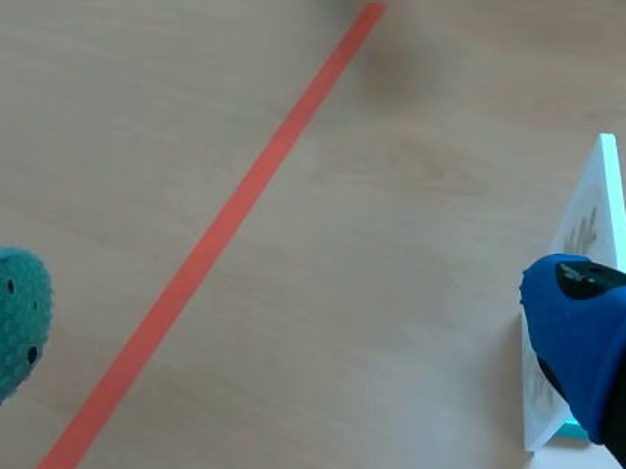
Q1. Does the leaf card at (583, 221) sit beyond the 5 inches mark from the camera?
a. Yes b. No
A1. a

Q2. Camera-to-spot at pixel (146, 205) range?
a. 18 inches b. 5 inches c. 12 inches d. 8 inches
A2. a

Q3. What's the 3D distance the spot at pixel (146, 205) to the leaf card at (583, 221)?
a. 12 inches b. 30 inches c. 19 inches
A3. a

Q4. Which is the closer of the two, the spot at pixel (70, 123) or the spot at pixel (503, 247)?
a. the spot at pixel (70, 123) b. the spot at pixel (503, 247)
A4. b

Q5. Any idea how far the spot at pixel (623, 388) is from the spot at pixel (503, 247)?
a. 19 inches b. 12 inches
A5. b

Q6. Which has more distance from the camera: the spot at pixel (605, 256) or the spot at pixel (623, 388)?
a. the spot at pixel (605, 256) b. the spot at pixel (623, 388)
A6. a

Q7. Checking: how far is the spot at pixel (290, 204) from the spot at pixel (70, 123)?
a. 5 inches b. 9 inches
A7. b

